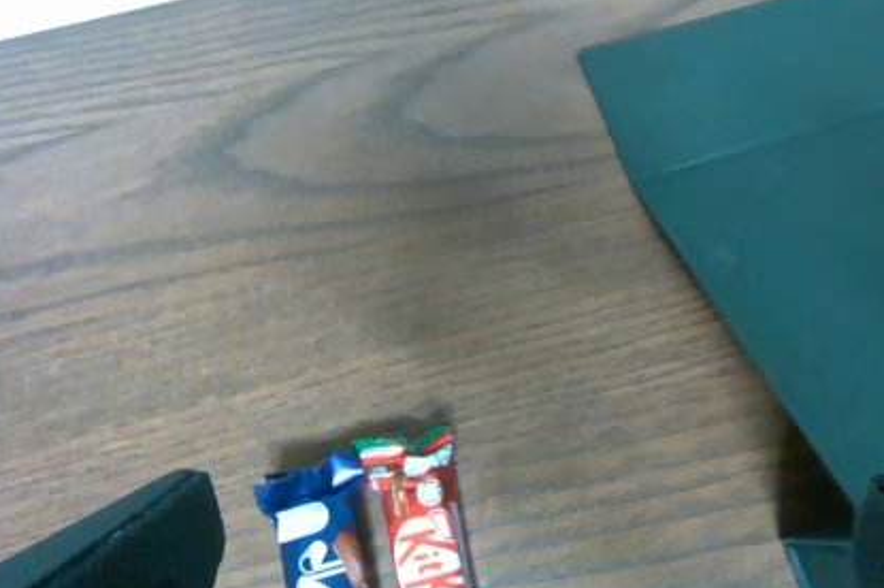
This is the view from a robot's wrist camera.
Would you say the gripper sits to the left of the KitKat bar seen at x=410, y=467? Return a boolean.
false
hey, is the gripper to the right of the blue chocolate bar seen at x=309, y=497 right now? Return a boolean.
true
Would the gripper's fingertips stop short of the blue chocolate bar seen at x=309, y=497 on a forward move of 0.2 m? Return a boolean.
false
